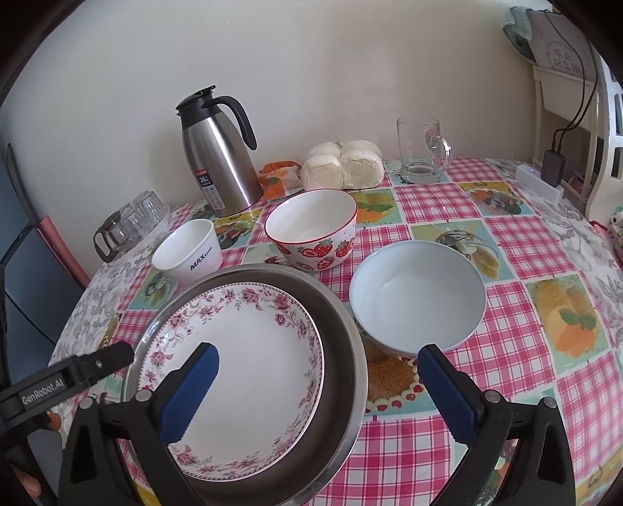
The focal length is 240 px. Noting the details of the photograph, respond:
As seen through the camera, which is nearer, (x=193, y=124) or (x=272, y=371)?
(x=272, y=371)

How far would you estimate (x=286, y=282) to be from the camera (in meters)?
0.213

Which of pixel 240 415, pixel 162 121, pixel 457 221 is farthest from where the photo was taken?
pixel 162 121

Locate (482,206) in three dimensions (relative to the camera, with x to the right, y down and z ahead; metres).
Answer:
(0.263, -0.109, 0.301)

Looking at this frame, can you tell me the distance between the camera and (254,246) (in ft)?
1.203

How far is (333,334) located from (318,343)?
0.013m

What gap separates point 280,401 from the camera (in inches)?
6.46

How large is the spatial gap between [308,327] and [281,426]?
0.078 m

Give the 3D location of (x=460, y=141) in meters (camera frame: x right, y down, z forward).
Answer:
(0.352, -0.324, 0.439)

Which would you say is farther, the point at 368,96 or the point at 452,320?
the point at 368,96

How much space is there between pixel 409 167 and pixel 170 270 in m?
0.432

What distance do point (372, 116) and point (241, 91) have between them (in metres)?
0.309

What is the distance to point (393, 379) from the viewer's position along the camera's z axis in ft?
0.601

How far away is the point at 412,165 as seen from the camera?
15.07 inches

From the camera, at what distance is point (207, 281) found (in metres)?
0.237

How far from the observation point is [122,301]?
0.372 m

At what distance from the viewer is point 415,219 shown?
1.040 ft
